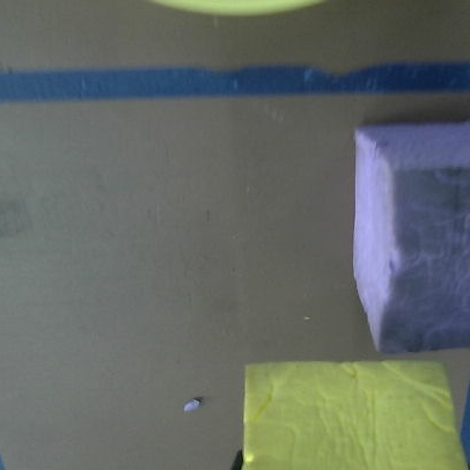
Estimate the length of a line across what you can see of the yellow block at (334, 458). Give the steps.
Physical span: about 5.3 cm
Edge pixels: (244, 458), (463, 458)
Span in the image = 463 - 244 = 219 px
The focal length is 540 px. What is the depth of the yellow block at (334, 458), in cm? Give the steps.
Distance = focal length * physical span / span in the image = 540 * 5.3 / 219 = 13.1 cm
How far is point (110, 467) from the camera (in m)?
0.27
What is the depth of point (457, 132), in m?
0.19
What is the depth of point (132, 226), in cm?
21.2
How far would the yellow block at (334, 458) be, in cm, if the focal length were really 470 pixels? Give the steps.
Distance = focal length * physical span / span in the image = 470 * 5.3 / 219 = 11.4 cm
